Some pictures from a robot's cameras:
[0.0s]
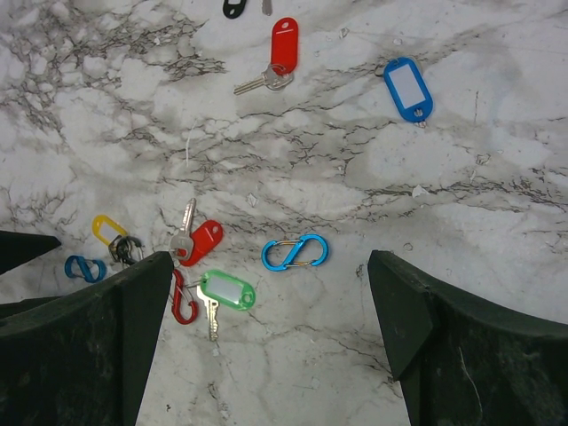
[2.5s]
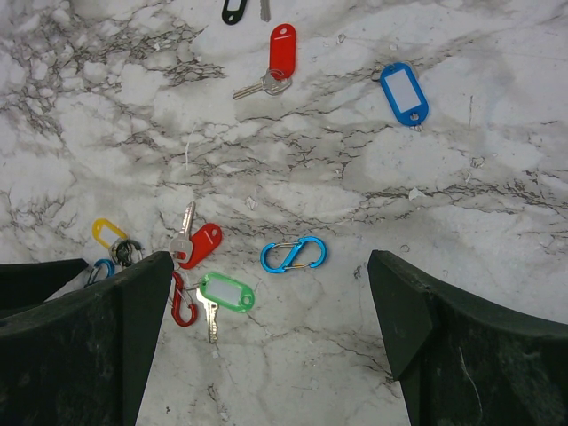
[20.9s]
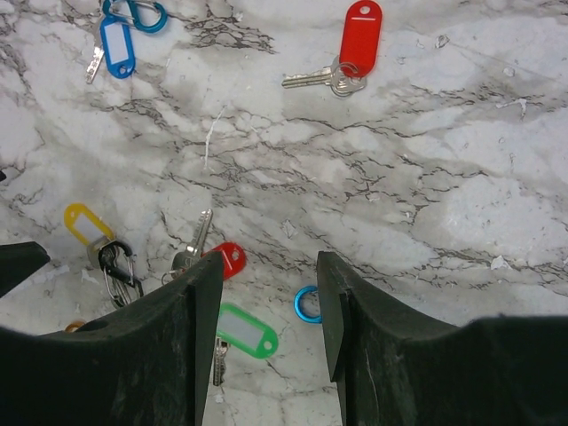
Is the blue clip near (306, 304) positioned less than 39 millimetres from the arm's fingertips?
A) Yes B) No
B
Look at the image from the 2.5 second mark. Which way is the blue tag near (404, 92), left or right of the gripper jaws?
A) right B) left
A
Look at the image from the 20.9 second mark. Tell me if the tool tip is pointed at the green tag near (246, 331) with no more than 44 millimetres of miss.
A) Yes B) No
B
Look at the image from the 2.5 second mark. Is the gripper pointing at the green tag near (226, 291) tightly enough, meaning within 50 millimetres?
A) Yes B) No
B
